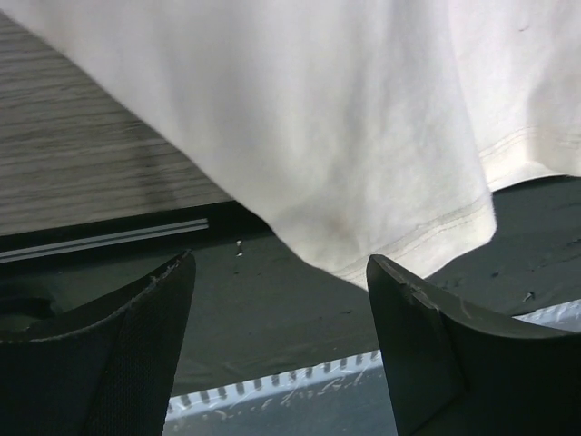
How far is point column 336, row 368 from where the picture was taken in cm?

23.2cm

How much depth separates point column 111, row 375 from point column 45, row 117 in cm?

3.7cm

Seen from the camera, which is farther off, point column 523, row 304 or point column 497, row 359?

point column 523, row 304

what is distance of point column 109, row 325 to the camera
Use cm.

7.8cm

